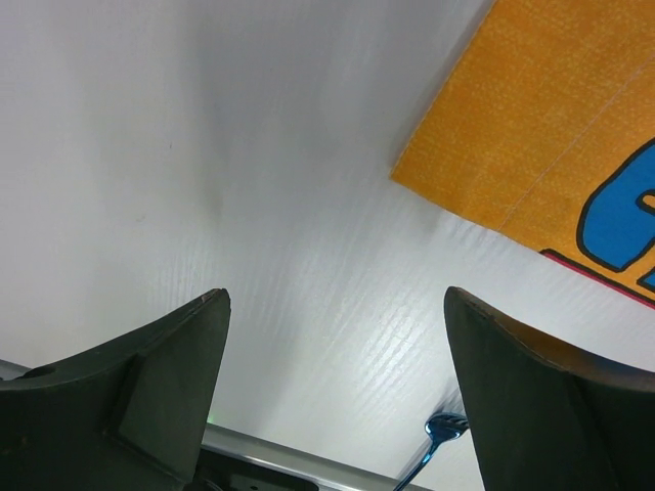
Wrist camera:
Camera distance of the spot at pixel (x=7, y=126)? 160 millimetres
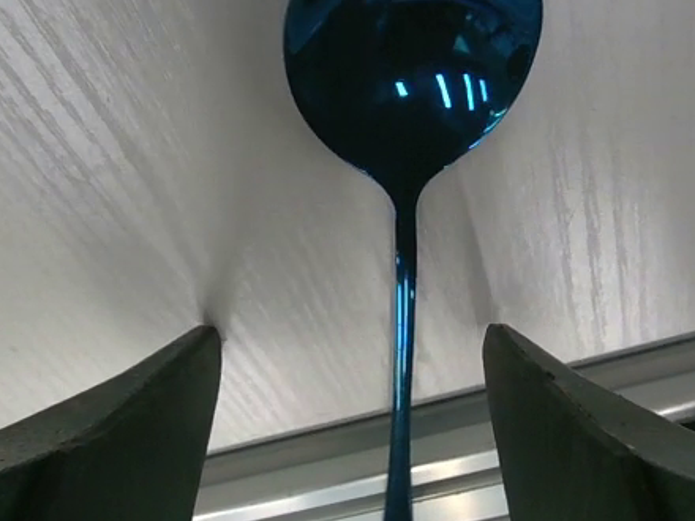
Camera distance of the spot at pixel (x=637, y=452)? 76 millimetres
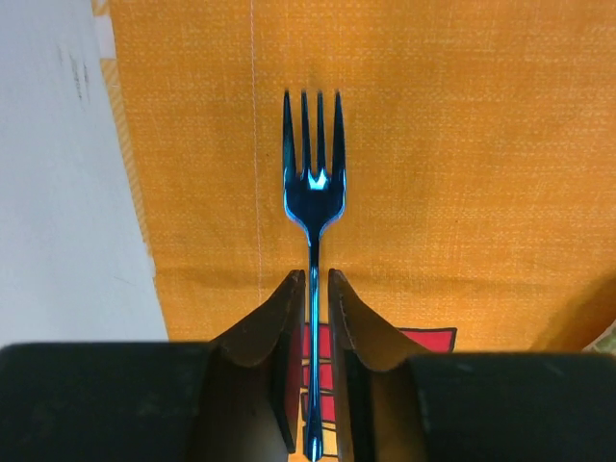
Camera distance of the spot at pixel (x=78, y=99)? 137 millimetres
